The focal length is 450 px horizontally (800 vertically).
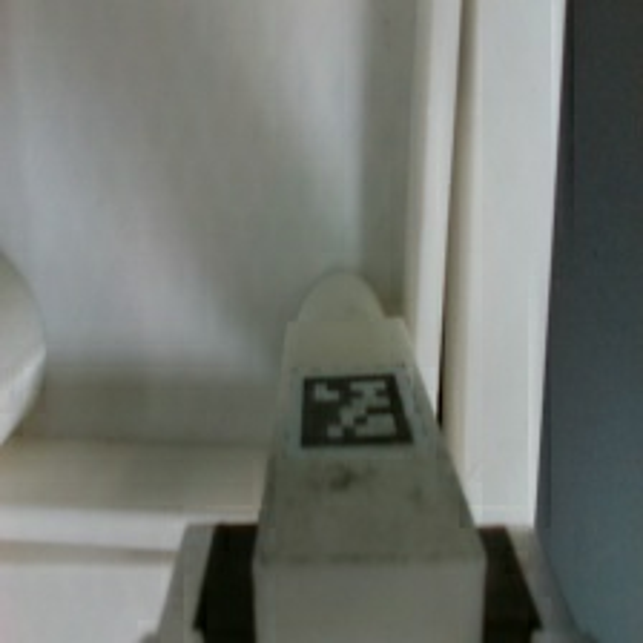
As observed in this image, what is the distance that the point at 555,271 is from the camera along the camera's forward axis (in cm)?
14.9

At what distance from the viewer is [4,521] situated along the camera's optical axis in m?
0.134

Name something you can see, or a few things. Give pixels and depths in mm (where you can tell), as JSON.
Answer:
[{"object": "panel", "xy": [202, 231], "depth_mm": 146}, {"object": "leg", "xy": [351, 432]}]

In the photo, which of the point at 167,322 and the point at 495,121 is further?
the point at 167,322

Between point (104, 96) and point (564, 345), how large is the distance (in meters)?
0.155

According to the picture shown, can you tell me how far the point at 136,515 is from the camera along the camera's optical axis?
0.134 m

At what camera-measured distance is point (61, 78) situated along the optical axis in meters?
0.140

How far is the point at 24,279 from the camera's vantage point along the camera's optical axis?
0.149 metres

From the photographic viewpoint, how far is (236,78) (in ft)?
0.457

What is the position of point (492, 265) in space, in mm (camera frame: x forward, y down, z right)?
(119, -8, 44)

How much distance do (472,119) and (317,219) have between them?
0.051 meters

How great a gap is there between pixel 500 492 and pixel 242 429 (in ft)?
0.273

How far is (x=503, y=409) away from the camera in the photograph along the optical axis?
125mm

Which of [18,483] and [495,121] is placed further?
[18,483]

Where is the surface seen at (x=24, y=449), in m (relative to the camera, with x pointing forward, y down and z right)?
(0.152, 0.025, -0.101)

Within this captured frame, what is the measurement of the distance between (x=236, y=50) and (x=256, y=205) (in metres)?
0.027

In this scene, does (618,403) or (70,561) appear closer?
(70,561)

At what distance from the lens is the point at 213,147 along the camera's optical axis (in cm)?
14.3
